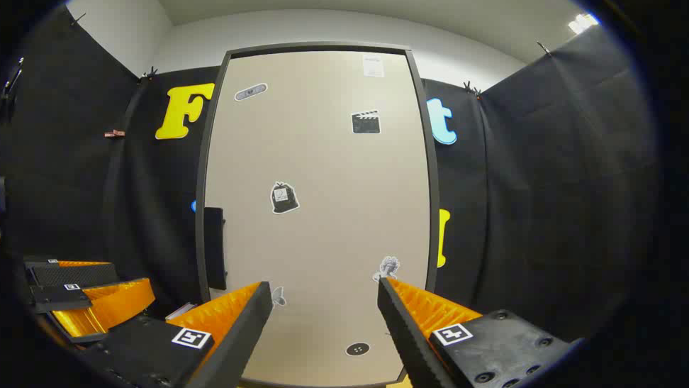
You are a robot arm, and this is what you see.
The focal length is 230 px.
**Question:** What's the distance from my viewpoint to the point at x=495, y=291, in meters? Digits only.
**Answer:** 0.796

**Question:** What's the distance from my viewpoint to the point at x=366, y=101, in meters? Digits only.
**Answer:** 0.342

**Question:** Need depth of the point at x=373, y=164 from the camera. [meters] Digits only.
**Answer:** 0.331

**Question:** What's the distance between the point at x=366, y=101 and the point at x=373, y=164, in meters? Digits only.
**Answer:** 0.124

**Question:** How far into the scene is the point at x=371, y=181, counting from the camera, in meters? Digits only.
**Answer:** 0.328

